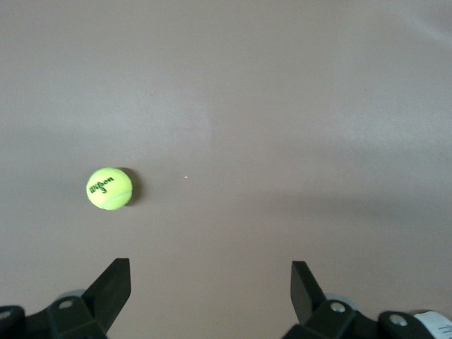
Which way to the tennis ball from the tool tip, left or right? Answer in a sentence.
Answer: To grasp the tennis ball, the jaws have to slide left.
Estimate how much forward motion is left before the fingertips draw level with the tennis ball. Answer in a sentence.
Answer: The approach depth from the fingertips to the tennis ball is about 26.0 cm.
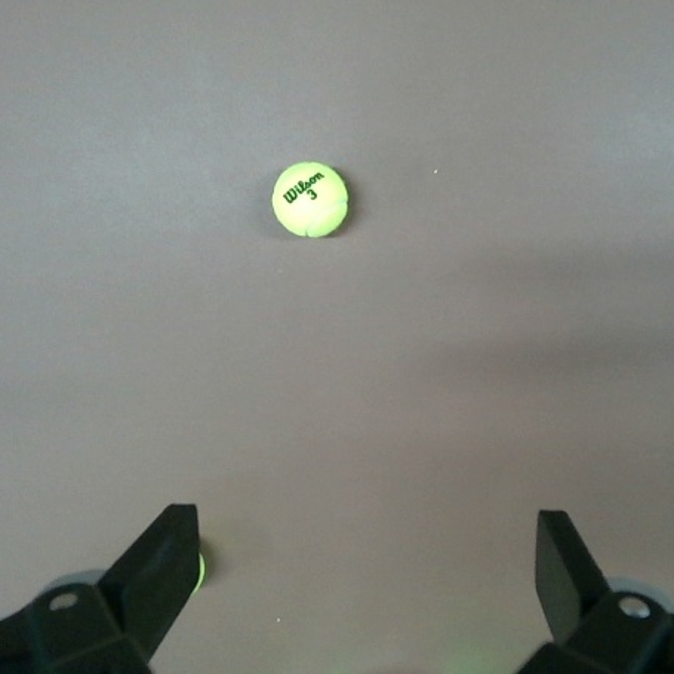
Which way to the ball from the tool tip, left or right? Answer in a sentence.
Answer: To grasp the ball, the jaws have to slide left.
Estimate how much forward motion is left before the fingertips draw level with the ball. Answer in a sentence.
Answer: The approach depth from the fingertips to the ball is about 35.5 cm.
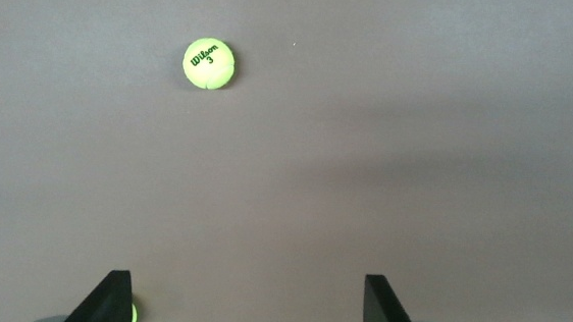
Which way to the ball from the tool tip, left or right? Answer in a sentence.
Answer: To grasp the ball, the jaws have to slide left.
Estimate how much forward motion is left before the fingertips draw level with the ball. Answer in a sentence.
Answer: The approach depth from the fingertips to the ball is about 36.0 cm.
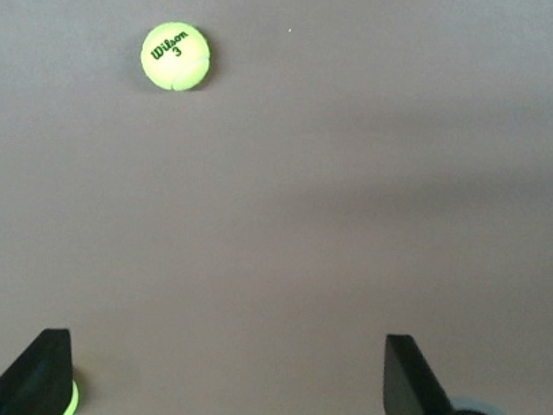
Which way to the ball located at [177, 55] from the tool tip, left or right? Answer in a sentence.
Answer: To grasp the ball located at [177, 55], the jaws have to slide left.
Estimate how much forward motion is left before the fingertips draw level with the ball located at [177, 55]. Answer in a sentence.
Answer: The approach depth from the fingertips to the ball located at [177, 55] is about 36.3 cm.
